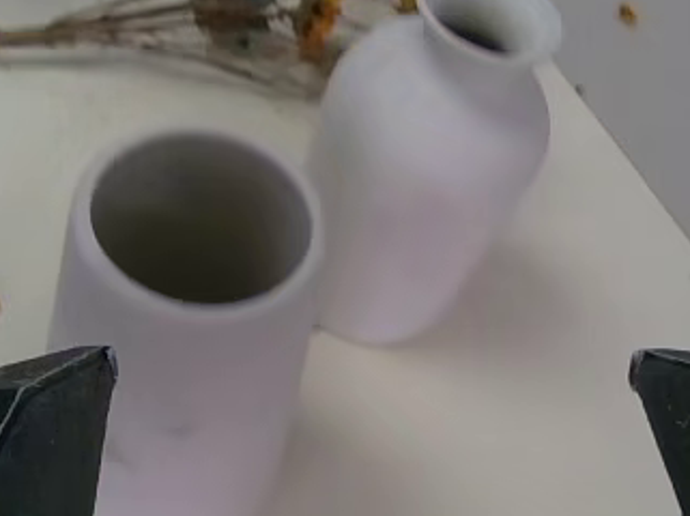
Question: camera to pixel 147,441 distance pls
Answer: 20.6 centimetres

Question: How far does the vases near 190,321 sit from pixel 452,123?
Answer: 12.6 centimetres

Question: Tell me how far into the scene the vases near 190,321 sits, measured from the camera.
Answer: 17.3 centimetres

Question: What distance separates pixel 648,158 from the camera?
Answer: 46.9 centimetres

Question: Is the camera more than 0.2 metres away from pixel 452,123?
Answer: yes

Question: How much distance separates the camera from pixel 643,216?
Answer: 44.0 centimetres

